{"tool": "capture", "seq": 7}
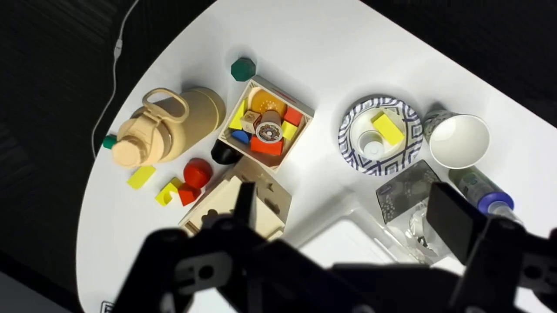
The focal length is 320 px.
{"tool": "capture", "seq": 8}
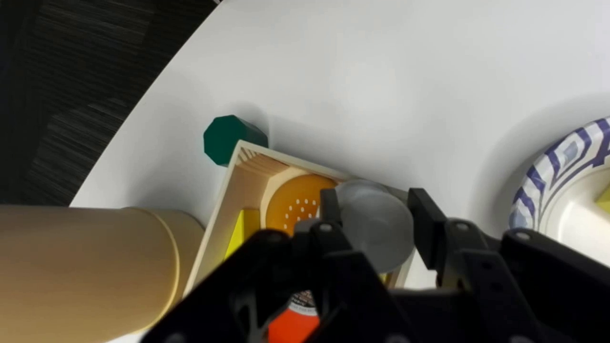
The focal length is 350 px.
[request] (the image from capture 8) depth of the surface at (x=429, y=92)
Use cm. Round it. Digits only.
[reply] 26
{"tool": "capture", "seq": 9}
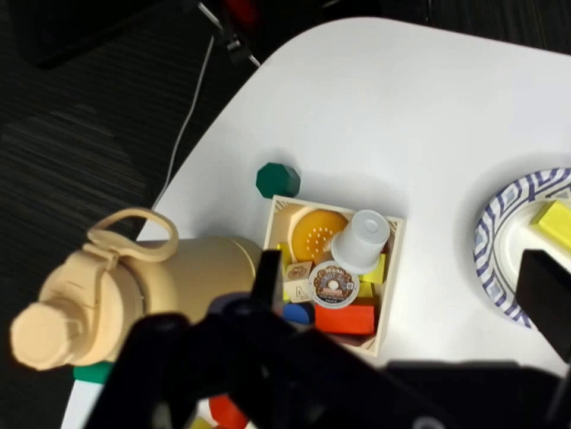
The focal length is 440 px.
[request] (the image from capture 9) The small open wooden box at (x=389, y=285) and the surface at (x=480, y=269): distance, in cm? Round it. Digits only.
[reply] 9
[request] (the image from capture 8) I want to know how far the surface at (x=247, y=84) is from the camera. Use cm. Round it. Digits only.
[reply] 31
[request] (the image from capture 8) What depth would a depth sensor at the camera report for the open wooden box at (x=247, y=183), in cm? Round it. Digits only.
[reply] 25
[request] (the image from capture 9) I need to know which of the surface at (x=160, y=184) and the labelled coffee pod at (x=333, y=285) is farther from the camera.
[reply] surface at (x=160, y=184)
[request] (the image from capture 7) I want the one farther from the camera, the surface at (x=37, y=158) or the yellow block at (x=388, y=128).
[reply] surface at (x=37, y=158)
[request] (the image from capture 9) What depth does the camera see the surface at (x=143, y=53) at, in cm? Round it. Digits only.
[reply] 143
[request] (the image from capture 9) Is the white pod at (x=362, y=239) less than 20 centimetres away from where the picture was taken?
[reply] No.
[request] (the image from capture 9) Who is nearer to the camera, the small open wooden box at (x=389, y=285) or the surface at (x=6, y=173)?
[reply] small open wooden box at (x=389, y=285)
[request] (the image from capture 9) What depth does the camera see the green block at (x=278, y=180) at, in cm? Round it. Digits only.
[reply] 45
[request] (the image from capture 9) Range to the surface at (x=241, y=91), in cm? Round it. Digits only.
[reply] 51
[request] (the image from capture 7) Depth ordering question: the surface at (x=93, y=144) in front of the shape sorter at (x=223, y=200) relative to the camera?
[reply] No.
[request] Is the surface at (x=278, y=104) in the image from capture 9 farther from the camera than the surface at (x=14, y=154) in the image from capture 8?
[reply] No.
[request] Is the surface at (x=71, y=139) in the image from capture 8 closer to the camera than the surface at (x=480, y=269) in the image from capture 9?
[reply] No.
